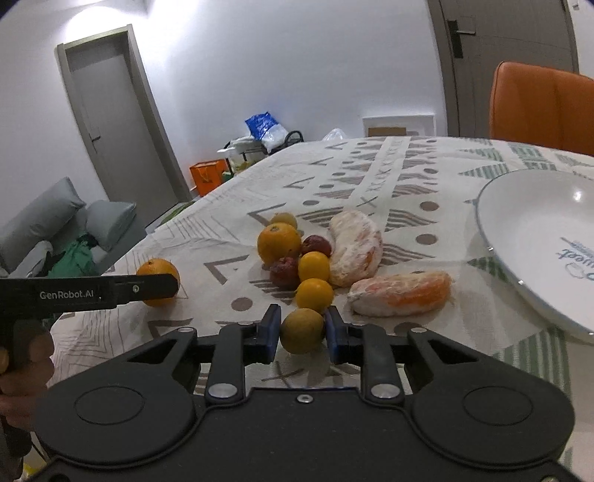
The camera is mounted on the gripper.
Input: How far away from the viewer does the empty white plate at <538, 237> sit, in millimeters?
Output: Roughly 170 millimeters.
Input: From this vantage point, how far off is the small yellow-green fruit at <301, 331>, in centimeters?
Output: The small yellow-green fruit at <301, 331> sits about 14.0 centimeters away.
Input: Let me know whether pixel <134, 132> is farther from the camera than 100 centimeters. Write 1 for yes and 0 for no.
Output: 1
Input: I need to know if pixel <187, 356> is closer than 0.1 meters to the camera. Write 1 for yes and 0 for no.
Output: 1
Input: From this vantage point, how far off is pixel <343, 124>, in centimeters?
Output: Approximately 170.1 centimeters.
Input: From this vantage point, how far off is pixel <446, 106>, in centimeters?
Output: Approximately 129.9 centimeters.
